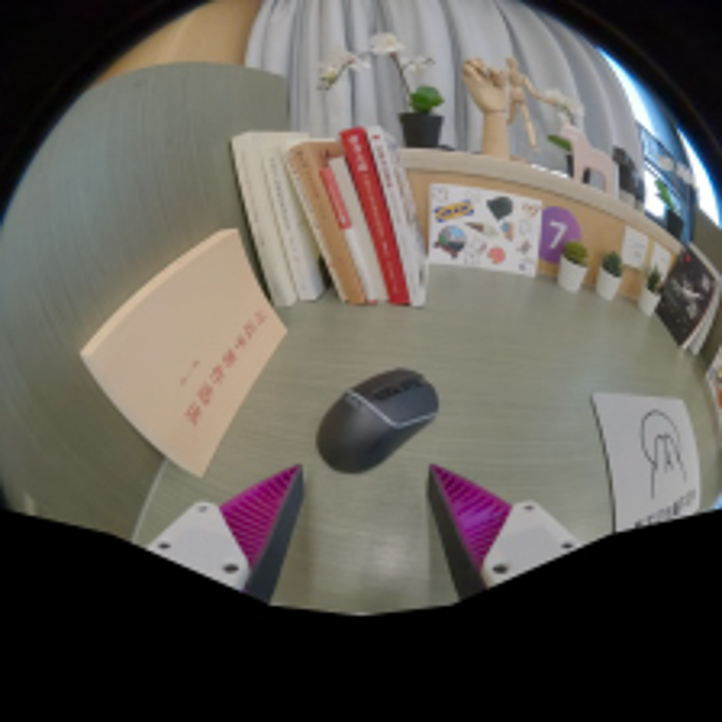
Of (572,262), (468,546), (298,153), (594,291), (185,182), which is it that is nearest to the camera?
(468,546)

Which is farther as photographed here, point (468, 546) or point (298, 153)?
point (298, 153)

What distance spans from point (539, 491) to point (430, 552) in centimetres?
10.1

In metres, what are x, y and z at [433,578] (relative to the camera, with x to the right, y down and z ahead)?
(0.048, 0.145, 0.139)

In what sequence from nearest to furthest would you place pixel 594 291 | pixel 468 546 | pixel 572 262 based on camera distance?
pixel 468 546, pixel 572 262, pixel 594 291

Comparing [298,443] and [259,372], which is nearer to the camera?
[298,443]

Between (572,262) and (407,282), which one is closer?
(407,282)

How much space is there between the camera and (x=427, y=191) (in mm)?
404

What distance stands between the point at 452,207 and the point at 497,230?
8.8cm

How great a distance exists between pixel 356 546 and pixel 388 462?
0.073 meters

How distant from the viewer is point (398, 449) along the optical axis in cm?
22.1

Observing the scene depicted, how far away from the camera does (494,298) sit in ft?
1.241

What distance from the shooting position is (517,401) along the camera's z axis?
0.795 ft

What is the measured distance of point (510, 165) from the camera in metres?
0.332

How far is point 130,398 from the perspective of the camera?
15.4 cm

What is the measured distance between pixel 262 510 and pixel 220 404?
0.169 m

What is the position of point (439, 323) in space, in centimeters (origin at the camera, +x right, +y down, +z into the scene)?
(9.7, -4.5, 34.0)

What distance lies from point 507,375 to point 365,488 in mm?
183

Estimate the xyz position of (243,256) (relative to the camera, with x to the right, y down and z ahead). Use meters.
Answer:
(-0.131, -0.115, 0.279)

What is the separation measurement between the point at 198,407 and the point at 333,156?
0.319 meters

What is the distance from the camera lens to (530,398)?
0.243 m

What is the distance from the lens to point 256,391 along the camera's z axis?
279 mm

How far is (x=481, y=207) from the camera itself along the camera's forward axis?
39.4 centimetres
